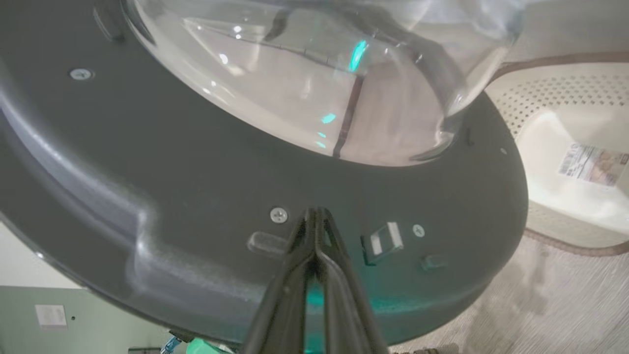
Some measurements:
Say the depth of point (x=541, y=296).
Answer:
42.3 cm
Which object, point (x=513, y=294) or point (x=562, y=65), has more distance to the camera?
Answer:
point (x=513, y=294)
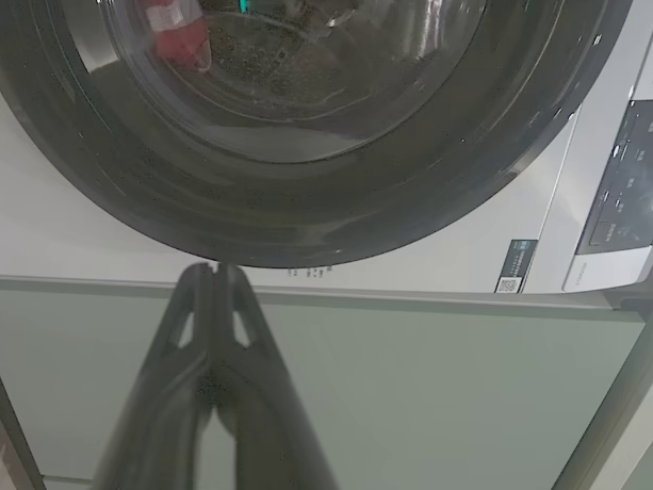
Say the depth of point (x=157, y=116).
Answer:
46.6 cm
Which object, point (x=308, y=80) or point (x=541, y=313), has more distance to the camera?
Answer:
point (x=541, y=313)
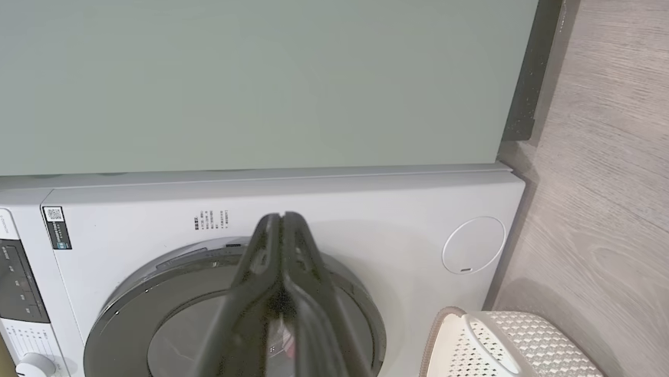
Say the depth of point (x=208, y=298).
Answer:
55.9 cm
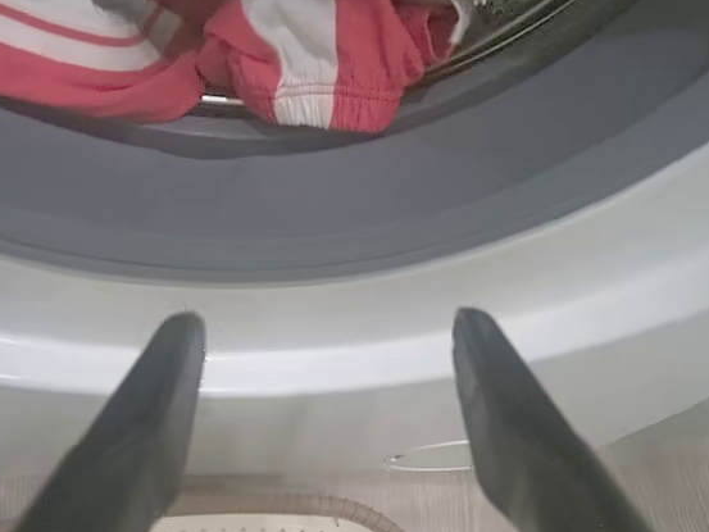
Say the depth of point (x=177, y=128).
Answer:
25.6 cm
